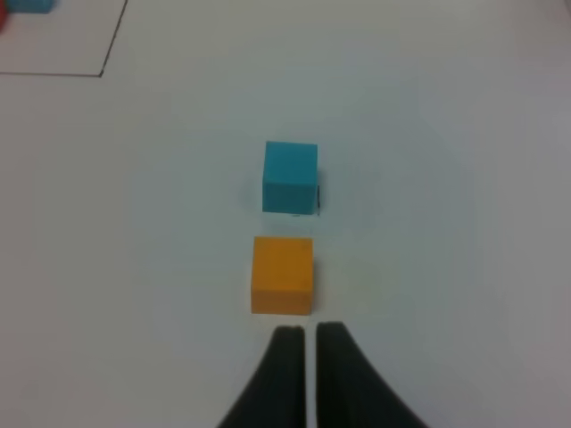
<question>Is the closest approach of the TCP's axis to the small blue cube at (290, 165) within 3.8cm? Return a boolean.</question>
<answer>False</answer>
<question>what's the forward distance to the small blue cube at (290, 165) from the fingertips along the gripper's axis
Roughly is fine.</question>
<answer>30cm.</answer>
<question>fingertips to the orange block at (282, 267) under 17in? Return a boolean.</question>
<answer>True</answer>
